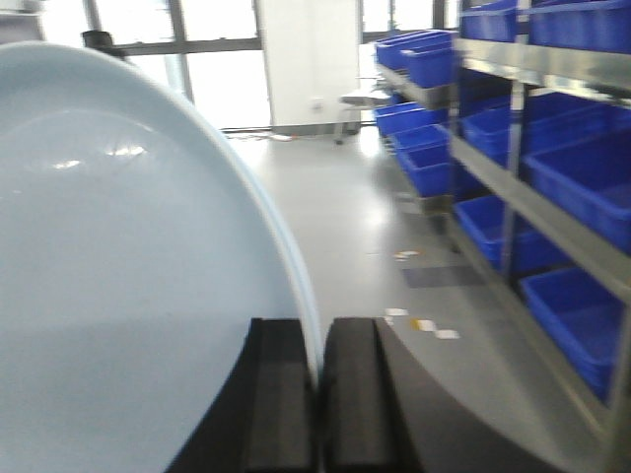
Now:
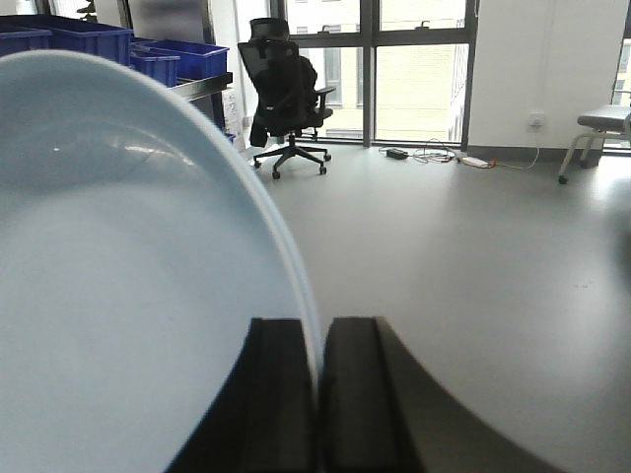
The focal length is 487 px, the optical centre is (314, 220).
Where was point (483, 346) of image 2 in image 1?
[454, 303]
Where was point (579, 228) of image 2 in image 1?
hidden
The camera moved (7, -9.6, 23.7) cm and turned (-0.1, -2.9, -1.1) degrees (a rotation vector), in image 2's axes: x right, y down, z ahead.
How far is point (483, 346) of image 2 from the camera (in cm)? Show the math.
Same point in image 1: (454, 303)
Lens distortion: small
Without the rotation = (454, 303) rotated by (0.1, 2.9, 1.1) degrees = (479, 306)
Shift in y = 306 - 346 = -40 px
Pixels from centre = 306 - 220 = 86 px
Depth = (focal length * move down - pixels from centre * move ahead) / shift = (487 * (-9.6) - 86 * 23.7) / (-40) = (-4675.2 - 2038.2) / (-40) = -6713.4 / (-40) = 167.8 cm
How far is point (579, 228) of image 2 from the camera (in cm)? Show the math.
Same point in image 1: hidden, so can't triangulate
Depth: about 256.2 cm
